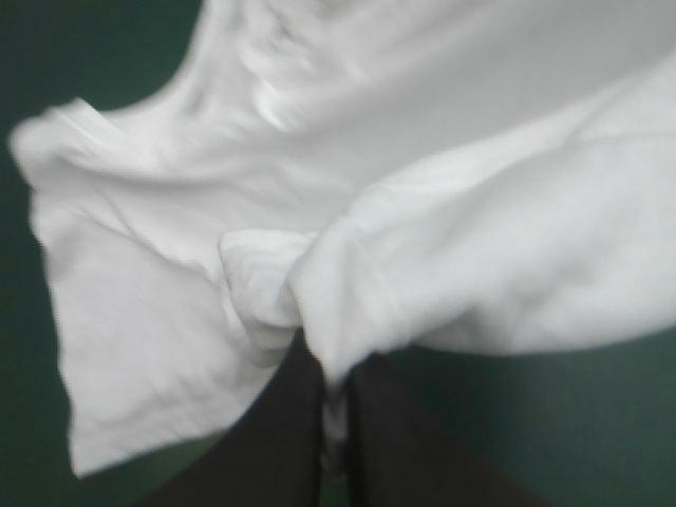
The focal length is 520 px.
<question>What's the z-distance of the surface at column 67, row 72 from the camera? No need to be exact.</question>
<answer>~16 inches</answer>
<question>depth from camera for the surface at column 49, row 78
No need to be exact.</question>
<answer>~16 inches</answer>
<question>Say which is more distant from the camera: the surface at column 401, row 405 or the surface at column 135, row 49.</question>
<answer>the surface at column 135, row 49</answer>
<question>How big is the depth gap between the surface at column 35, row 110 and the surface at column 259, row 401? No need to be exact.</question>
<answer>~12 inches</answer>
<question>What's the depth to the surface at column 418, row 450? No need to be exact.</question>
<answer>~3 inches</answer>
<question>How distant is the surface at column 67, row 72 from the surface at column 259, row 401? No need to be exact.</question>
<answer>~15 inches</answer>
